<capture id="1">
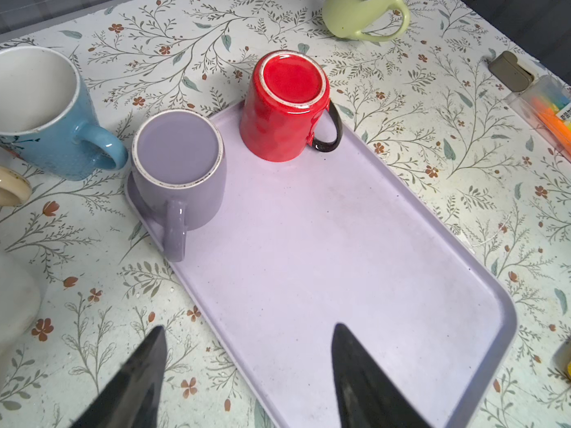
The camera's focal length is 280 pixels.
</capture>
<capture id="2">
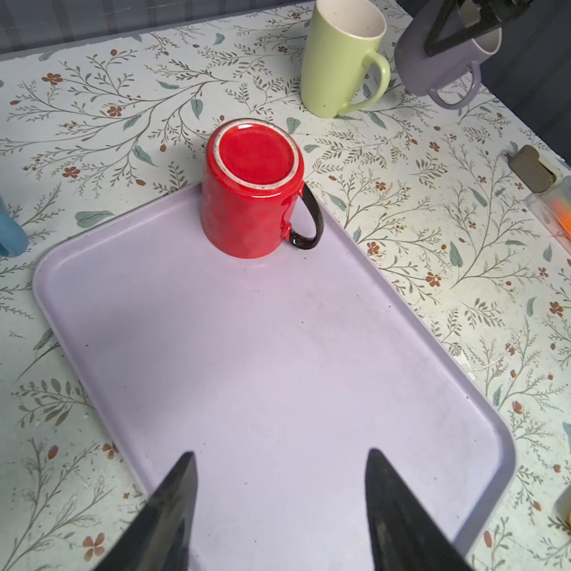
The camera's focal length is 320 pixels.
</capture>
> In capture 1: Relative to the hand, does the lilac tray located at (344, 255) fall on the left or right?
right
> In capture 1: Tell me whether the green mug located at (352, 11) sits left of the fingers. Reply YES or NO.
NO
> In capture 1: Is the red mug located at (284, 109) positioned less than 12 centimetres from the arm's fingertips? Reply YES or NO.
NO
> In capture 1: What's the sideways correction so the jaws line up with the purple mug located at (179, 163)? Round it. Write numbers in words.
five centimetres left
